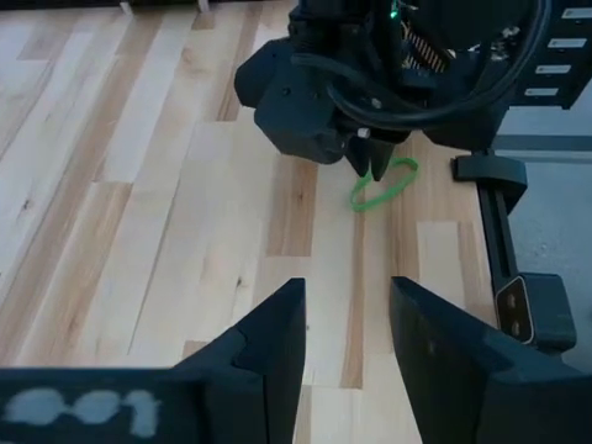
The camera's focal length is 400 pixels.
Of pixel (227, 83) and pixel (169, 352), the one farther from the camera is pixel (227, 83).
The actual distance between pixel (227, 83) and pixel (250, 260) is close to 0.225 m.
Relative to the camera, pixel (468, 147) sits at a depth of 0.227 m.
